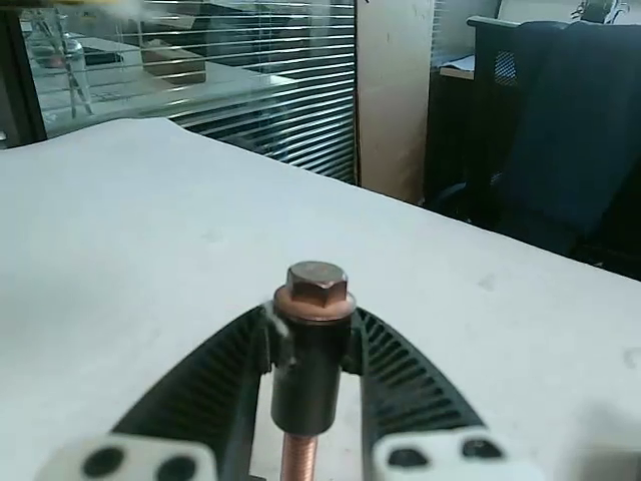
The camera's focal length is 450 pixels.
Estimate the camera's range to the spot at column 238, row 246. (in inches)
16.6 inches
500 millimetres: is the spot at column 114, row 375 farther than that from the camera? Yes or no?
no
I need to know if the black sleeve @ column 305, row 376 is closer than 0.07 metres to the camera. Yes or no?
no
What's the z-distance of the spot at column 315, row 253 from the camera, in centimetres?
41.6 centimetres
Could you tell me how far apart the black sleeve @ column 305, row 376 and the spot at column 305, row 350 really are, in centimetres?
0.9 centimetres
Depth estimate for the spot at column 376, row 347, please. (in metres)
0.110 metres
